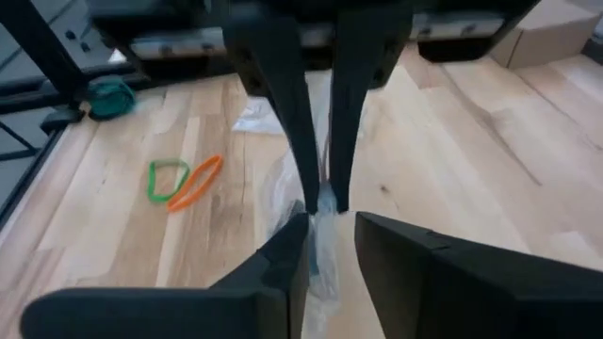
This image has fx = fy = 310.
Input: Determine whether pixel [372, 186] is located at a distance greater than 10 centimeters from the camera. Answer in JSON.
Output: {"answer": true}
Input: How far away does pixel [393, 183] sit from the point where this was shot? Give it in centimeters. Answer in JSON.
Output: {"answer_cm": 30.3}
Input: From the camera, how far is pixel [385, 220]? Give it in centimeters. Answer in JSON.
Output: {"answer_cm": 9.2}
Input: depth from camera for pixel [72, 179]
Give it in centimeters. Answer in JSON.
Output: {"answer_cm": 36.2}
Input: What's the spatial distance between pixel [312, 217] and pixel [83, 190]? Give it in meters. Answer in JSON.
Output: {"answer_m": 0.340}
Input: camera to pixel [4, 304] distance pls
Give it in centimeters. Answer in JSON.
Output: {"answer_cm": 26.5}
